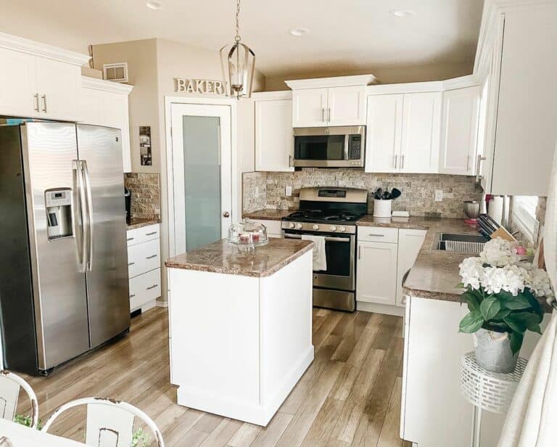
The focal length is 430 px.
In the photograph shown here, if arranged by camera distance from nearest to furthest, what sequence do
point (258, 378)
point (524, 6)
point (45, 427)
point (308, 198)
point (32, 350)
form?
point (45, 427) < point (524, 6) < point (258, 378) < point (32, 350) < point (308, 198)

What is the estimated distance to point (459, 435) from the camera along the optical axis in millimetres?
2113

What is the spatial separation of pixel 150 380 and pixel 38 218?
4.43 ft

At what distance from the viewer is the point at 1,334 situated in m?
3.17

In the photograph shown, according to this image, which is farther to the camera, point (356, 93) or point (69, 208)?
point (356, 93)

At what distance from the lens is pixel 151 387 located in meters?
2.94

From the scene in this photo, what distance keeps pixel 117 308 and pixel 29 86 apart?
182 cm

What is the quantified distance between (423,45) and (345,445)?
3363 millimetres

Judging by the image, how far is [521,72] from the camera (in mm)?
1818

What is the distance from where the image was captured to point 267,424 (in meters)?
2.52

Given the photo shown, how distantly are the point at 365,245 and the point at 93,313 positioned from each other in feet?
8.32

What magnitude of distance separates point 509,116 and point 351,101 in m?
2.66

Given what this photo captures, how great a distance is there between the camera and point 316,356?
339cm

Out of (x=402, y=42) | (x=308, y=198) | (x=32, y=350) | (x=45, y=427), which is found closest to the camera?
(x=45, y=427)

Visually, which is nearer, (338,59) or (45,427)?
(45,427)

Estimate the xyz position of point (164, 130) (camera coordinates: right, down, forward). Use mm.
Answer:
(-1123, -922, 4254)

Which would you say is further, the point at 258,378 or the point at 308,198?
the point at 308,198

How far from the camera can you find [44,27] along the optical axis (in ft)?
12.0

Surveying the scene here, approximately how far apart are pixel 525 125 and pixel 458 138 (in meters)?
2.35

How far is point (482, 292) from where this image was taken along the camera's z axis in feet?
5.58

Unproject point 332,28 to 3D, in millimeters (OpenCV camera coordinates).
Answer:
(449, -1620, 3576)

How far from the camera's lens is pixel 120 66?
13.8ft

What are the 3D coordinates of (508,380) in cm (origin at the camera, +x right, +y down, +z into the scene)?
(88, 60, 165)
